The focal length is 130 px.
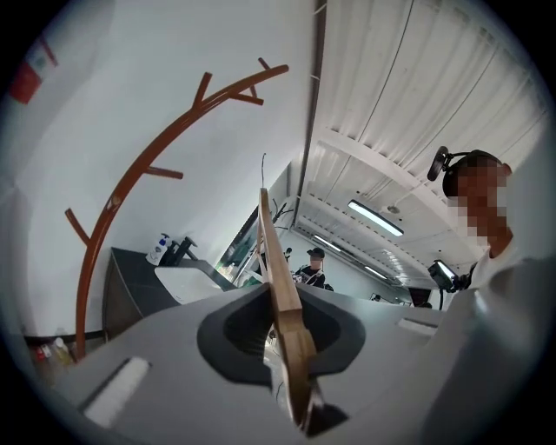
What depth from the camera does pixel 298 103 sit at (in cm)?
100.2

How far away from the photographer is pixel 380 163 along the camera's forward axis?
4.276 feet

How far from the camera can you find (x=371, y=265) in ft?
13.350

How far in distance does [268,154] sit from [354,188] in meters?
1.787

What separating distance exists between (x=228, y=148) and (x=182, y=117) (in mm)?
520

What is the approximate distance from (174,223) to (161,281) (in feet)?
1.010

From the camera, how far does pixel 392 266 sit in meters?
3.512

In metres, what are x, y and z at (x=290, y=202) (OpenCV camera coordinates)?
(0.337, -0.464, 3.291)

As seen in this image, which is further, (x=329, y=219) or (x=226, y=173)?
(x=329, y=219)

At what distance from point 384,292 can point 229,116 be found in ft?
21.524

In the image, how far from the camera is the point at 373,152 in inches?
51.93

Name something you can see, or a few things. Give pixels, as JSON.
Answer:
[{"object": "wooden clothes hanger", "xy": [281, 278]}]

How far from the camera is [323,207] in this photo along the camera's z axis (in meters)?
3.166

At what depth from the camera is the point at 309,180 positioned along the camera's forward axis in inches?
102.34

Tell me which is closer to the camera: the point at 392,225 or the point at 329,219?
the point at 392,225

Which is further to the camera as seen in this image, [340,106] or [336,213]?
[336,213]

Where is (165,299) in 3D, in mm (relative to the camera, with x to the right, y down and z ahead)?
(-438, 307, 374)

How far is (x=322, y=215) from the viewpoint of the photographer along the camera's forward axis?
3761 millimetres
